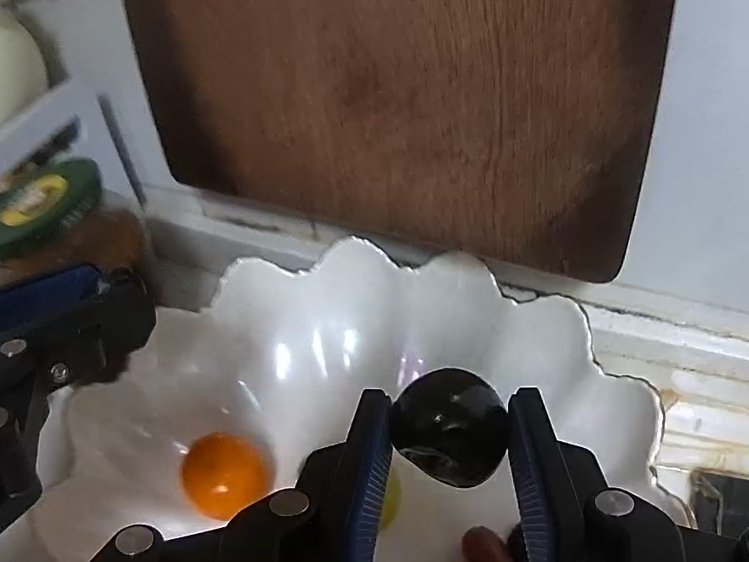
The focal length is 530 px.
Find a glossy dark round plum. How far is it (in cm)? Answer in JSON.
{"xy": [448, 423], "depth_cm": 11.4}
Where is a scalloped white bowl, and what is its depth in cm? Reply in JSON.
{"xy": [278, 358], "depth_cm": 28.0}
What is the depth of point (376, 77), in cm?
20.2
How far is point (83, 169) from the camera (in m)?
0.229
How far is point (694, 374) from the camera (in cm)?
27.2
